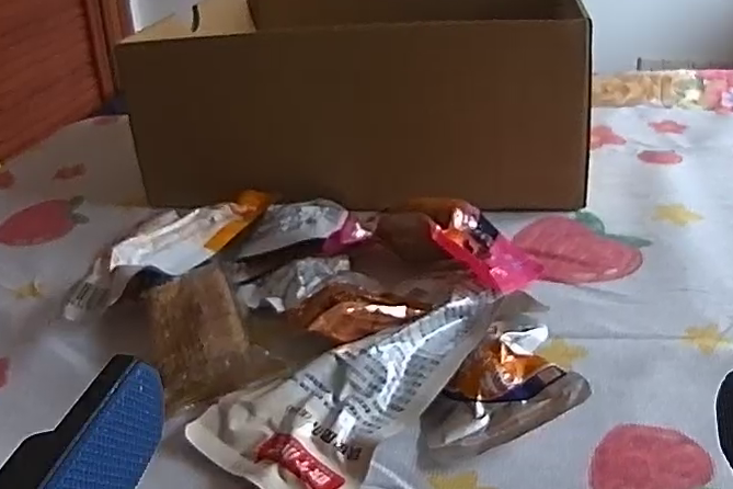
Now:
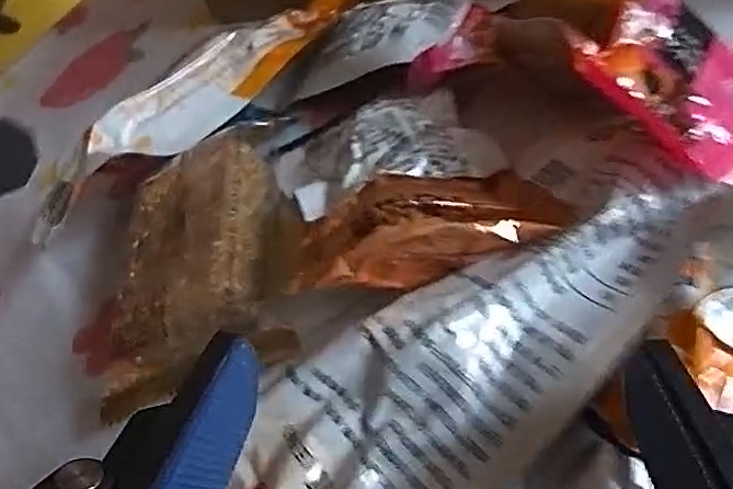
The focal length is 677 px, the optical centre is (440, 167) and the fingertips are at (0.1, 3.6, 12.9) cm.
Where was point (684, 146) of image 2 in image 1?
[488, 276]
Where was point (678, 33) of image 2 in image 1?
[480, 227]
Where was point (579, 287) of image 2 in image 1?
[437, 337]
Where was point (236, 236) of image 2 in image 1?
[237, 317]
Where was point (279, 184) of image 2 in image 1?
[243, 301]
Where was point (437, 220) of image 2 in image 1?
[365, 305]
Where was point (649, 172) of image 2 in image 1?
[468, 288]
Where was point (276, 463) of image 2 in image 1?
[286, 421]
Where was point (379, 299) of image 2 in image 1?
[333, 344]
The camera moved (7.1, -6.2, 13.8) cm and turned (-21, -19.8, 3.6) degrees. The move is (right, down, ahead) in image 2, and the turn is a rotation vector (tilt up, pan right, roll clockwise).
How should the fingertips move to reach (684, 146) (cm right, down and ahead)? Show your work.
Same point in image 1: (488, 276)
Lens distortion: small
With the camera's turn undone = (488, 276) rotated by (21, 19.8, -3.6) degrees = (743, 9)
Parallax in y = 9 − 146 = -137 px
Pixels from centre = 9 − 167 = -158 px
Depth = (focal length × move down − pixels from centre × move ahead) ÷ parallax = (677 × (-6.2) − (-158) × 13.8) ÷ (-137) = (-4197.4 − (-2180.4)) ÷ (-137) = -2017 ÷ (-137) = 14.7 cm
Right of the camera ≈ 5.5 cm
Down from the camera ≈ -0.5 cm
From the fingertips = (right, down, depth) − fingertips = (5.5, -0.5, 14.7) − (0.1, 3.6, 12.9) = (5.4, -4.1, 1.8) cm
Is that point where the fingertips would close? no
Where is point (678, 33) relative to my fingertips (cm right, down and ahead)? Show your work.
Same point in image 1: (480, 227)
Lens distortion: too large to triangulate
Estimated depth ≈ 17.6 cm
Right of the camera ≈ 6.6 cm
Down from the camera ≈ -3.7 cm
From the fingertips = (right, down, depth) − fingertips = (6.6, -3.7, 17.6) − (0.1, 3.6, 12.9) = (6.5, -7.3, 4.7) cm
Is that point where the fingertips would close? no
